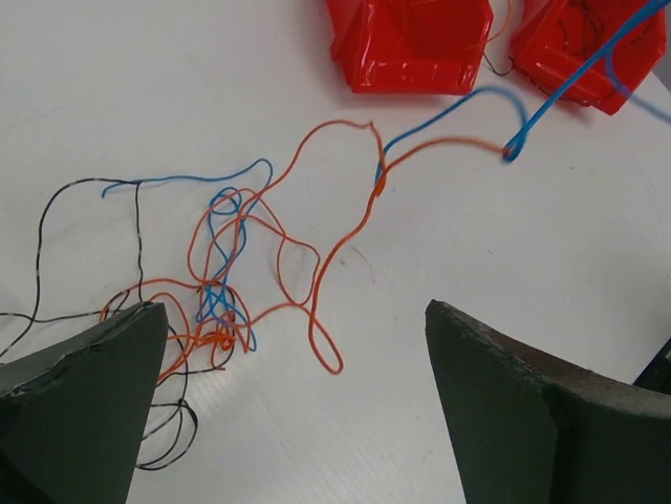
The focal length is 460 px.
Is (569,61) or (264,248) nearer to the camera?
(264,248)

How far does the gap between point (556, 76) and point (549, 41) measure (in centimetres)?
3.4

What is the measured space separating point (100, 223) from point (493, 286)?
0.322 metres

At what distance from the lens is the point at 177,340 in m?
0.301

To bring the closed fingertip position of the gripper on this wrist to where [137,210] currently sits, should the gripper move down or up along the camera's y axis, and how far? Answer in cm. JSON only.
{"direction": "up", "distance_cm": 5.0}

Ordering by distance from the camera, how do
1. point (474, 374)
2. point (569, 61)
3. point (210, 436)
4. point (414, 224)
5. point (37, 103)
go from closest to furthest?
point (474, 374) → point (210, 436) → point (37, 103) → point (414, 224) → point (569, 61)

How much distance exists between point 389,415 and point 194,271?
177 millimetres

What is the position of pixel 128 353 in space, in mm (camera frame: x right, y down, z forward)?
(-54, 26, 114)

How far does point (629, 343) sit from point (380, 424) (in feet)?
0.867

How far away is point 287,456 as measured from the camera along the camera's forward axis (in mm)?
304

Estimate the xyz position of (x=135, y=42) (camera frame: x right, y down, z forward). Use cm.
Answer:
(-16.5, -17.3, 36.4)

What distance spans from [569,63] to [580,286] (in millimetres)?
222

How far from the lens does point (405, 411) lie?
0.343 meters

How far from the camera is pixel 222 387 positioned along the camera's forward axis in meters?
0.303

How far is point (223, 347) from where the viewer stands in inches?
12.19

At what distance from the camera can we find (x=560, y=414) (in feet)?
0.248

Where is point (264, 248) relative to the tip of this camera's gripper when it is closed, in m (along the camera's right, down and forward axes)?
(-0.041, -0.023, 0.197)

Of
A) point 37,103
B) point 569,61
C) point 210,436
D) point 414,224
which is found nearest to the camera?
point 210,436

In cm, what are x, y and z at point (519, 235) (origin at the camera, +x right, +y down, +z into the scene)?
(16.9, -1.5, 43.4)

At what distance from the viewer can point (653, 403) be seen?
0.071m

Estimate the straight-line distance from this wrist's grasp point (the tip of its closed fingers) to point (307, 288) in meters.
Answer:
0.198

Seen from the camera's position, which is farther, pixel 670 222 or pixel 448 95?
pixel 670 222

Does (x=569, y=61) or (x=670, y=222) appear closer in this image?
(x=569, y=61)

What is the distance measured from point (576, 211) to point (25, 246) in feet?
1.579

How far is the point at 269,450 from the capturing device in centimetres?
30.1

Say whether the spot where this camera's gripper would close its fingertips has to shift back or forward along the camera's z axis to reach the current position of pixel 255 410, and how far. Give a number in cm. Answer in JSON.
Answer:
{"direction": "forward", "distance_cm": 15.7}

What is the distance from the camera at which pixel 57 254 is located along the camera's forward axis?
0.292m
